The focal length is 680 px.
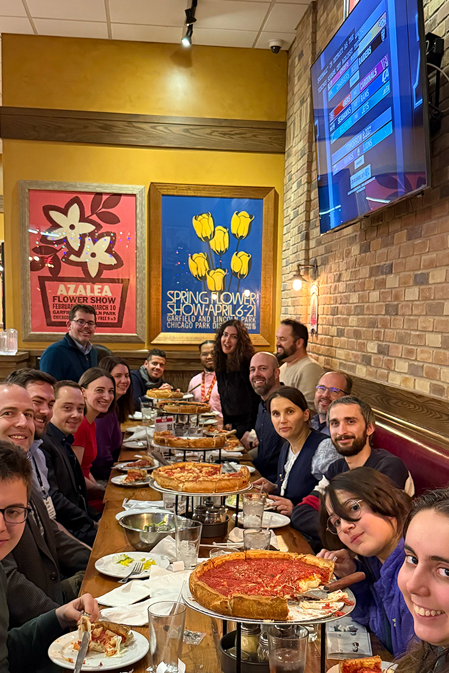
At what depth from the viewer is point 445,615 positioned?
1014mm

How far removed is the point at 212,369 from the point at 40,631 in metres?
4.53

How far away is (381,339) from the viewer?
3.93 metres

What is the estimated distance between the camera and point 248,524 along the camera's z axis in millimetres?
2281

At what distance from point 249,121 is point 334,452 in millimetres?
4378

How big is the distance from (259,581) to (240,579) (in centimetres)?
5

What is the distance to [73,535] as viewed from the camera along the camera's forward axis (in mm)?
3144

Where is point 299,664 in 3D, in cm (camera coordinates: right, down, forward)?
(16, 68, 137)

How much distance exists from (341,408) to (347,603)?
4.79ft

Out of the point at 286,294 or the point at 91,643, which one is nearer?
the point at 91,643

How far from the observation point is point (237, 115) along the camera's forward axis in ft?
22.2

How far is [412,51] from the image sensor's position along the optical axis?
9.78 feet

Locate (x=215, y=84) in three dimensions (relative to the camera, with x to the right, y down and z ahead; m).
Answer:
(-0.08, -2.39, 6.72)

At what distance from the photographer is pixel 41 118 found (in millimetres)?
6496

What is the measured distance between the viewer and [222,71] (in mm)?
6722

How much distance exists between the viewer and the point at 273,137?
679 cm

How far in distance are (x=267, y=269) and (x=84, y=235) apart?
1.80m

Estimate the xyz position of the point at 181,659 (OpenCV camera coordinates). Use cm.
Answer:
(-10, 75, 154)

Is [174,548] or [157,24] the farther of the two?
[157,24]

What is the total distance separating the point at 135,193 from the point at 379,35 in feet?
11.9

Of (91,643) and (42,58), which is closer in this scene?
(91,643)

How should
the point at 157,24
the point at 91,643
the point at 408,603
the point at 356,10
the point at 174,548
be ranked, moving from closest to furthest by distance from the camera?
the point at 408,603, the point at 91,643, the point at 174,548, the point at 356,10, the point at 157,24

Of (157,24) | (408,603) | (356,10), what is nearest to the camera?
(408,603)
